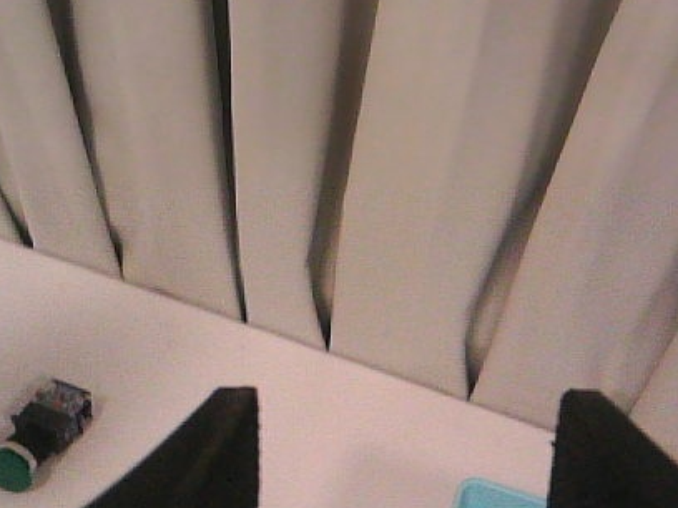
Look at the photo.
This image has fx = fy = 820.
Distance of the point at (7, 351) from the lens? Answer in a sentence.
Looking through the camera, the point at (7, 351) is about 67.5 cm away.

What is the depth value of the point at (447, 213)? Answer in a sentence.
Along the camera's viewing axis, the point at (447, 213) is 52.8 cm out.

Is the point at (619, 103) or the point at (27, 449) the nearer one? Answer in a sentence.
Comparing how far the point at (619, 103) and the point at (27, 449) are from the camera, the nearer is the point at (619, 103).

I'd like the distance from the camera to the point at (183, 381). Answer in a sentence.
Along the camera's viewing axis, the point at (183, 381) is 66.5 cm out.

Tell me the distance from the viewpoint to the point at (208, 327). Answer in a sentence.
Along the camera's viewing axis, the point at (208, 327) is 70.8 cm out.

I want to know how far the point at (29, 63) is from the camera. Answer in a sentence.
The z-distance from the camera to the point at (29, 63) is 58.1 cm.

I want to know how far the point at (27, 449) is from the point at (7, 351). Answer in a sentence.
Taking depth into account, the point at (27, 449) and the point at (7, 351) are 12.3 cm apart.

